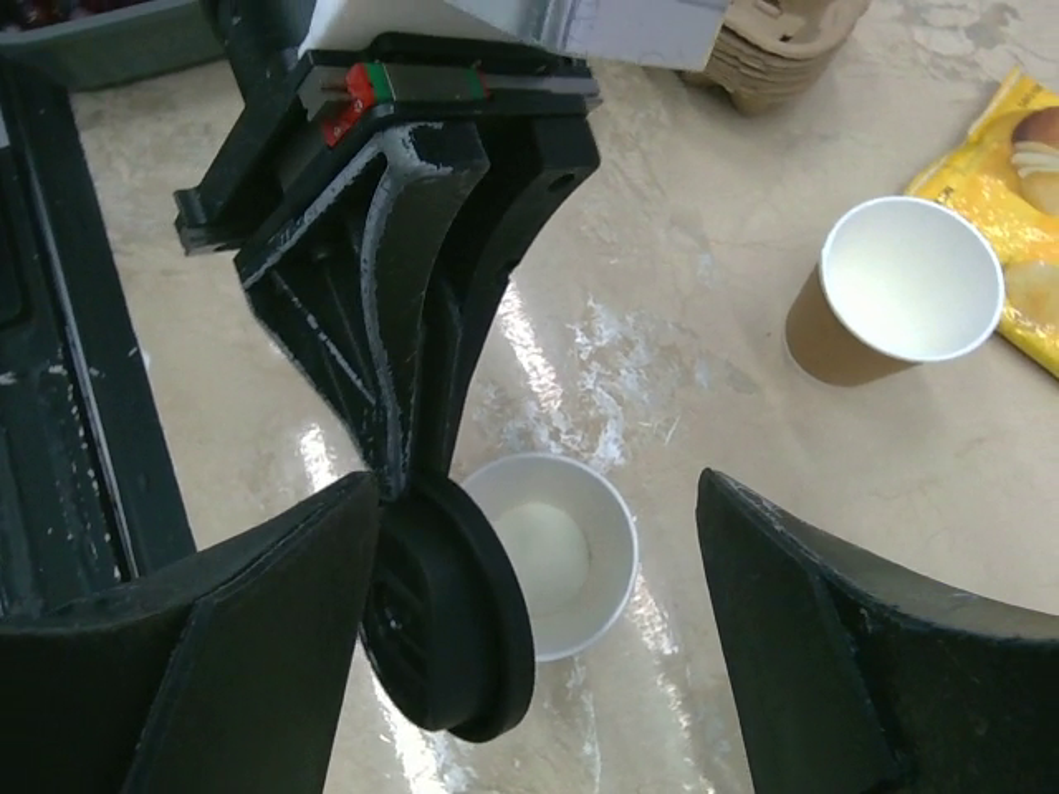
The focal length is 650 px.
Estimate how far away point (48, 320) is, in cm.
39.8
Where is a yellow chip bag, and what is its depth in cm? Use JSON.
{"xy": [998, 181], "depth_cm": 40.2}
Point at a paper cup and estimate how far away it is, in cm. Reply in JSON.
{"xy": [560, 520], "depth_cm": 37.1}
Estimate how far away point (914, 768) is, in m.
0.067
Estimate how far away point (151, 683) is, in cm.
6.3
